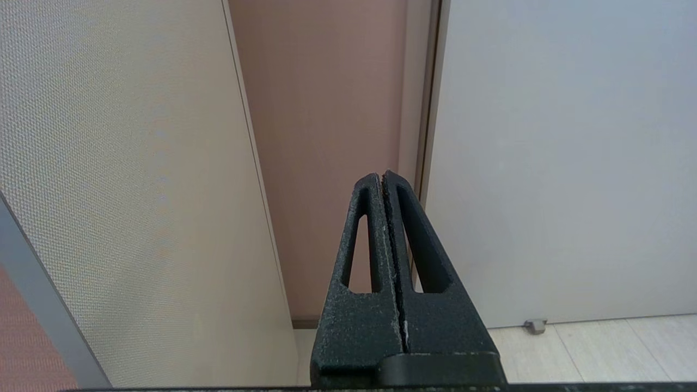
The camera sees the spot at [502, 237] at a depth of 27.6 in.
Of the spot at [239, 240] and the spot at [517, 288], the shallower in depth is the spot at [239, 240].
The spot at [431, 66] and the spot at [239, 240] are 14.8 in apart.
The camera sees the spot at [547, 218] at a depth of 26.6 in.
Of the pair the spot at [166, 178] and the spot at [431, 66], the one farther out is the spot at [431, 66].
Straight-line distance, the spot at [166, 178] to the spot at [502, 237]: 24.4 in.
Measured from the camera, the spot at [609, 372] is 31.3 in away.
